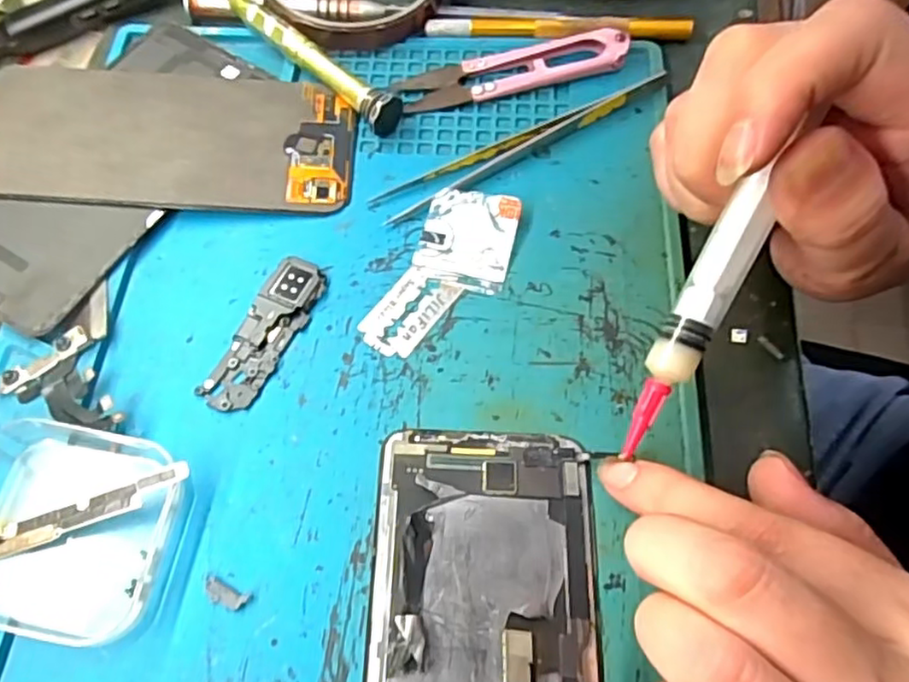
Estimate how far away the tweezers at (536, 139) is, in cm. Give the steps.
Opposite edges: (371, 202), (665, 72)
Real span across the view ≈ 12.8 cm
Span in pixels = √((665 - 371)² + (202 - 72)²) = 321 px
Focal length ≈ 640 px
Distance from the camera = focal length · real span / span in pixels = 640 · 12.8 / 321 = 25.5 cm
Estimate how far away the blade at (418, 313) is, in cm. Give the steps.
Opposite edges: (448, 278), (380, 354)
Real span across the view ≈ 3.7 cm
Span in pixels = √((448 - 380)² + (354 - 278)²) = 102 px
Distance from the camera = focal length · real span / span in pixels = 640 · 3.7 / 102 = 23.2 cm
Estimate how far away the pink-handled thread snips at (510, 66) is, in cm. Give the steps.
Opposite edges: (393, 92), (630, 36)
Real span across the view ≈ 10.3 cm
Span in pixels = √((630 - 393)² + (92 - 36)²) = 244 px
Distance from the camera = focal length · real span / span in pixels = 640 · 10.3 / 244 = 27.0 cm
